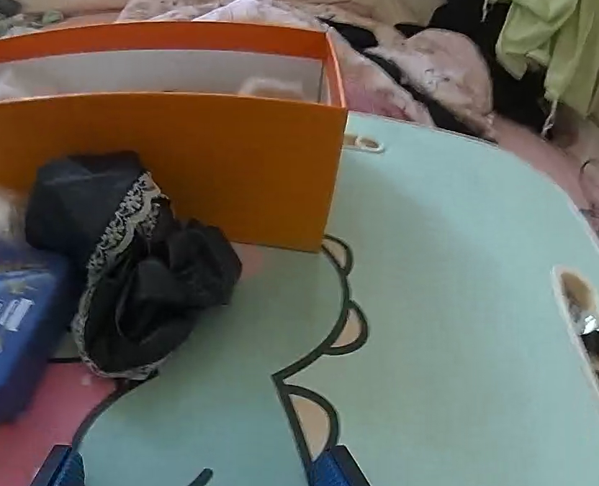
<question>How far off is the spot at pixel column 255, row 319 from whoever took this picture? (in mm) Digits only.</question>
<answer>152</answer>
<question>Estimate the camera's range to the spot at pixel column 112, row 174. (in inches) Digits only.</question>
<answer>5.3</answer>
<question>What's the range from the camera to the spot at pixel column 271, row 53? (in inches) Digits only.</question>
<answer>9.4</answer>
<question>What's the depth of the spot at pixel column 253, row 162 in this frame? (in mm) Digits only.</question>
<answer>156</answer>
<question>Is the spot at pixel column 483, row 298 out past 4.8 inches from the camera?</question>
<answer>yes</answer>
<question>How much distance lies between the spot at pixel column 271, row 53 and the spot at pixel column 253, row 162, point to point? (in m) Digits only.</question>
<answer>0.115</answer>
